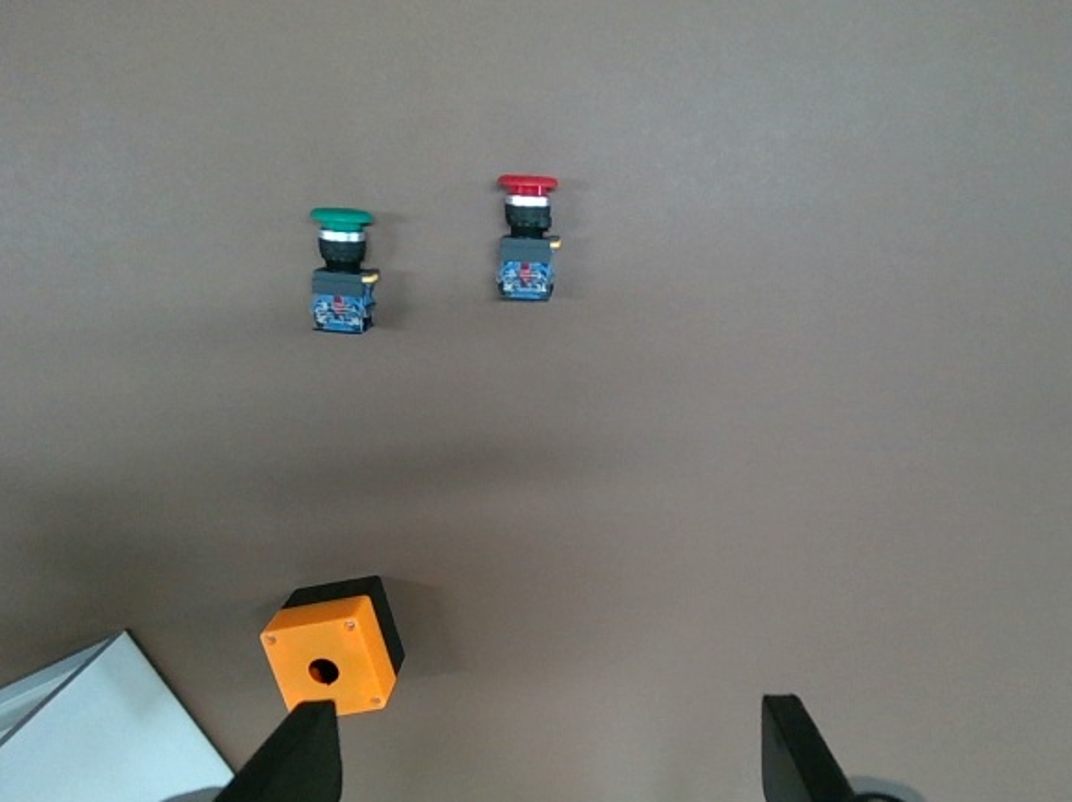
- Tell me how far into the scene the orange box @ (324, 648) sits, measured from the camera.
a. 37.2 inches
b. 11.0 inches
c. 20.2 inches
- c
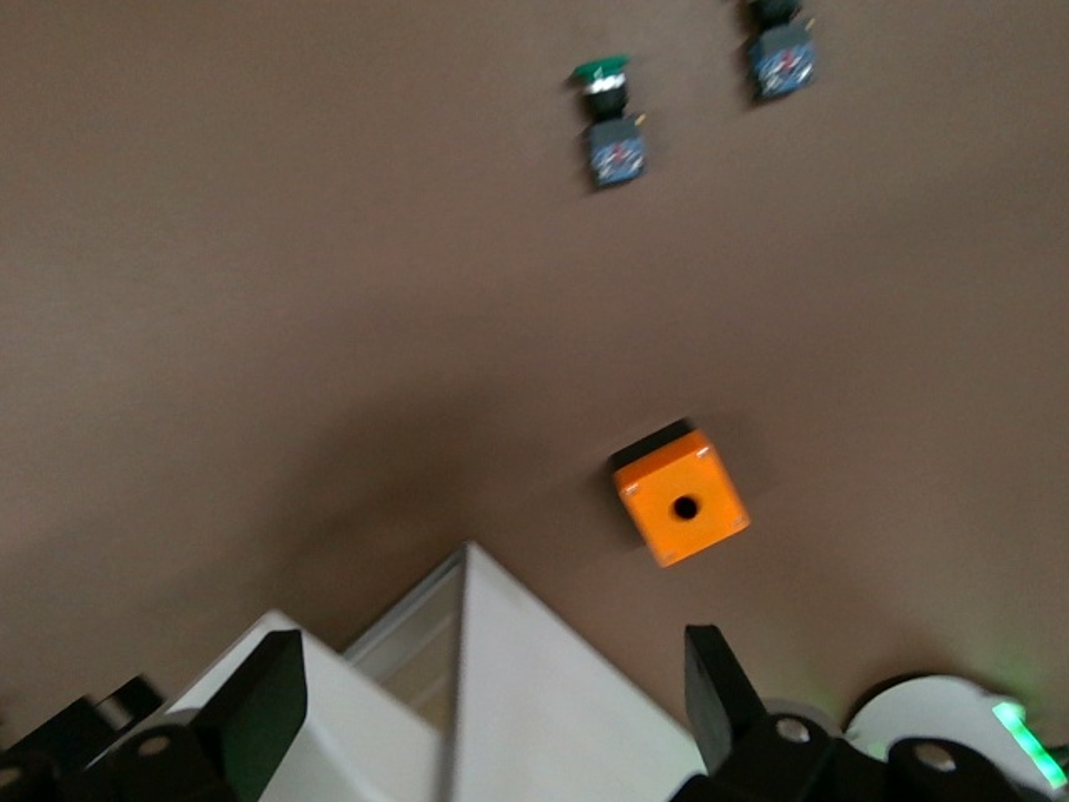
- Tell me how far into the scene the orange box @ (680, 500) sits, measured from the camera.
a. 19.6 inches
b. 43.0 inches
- a
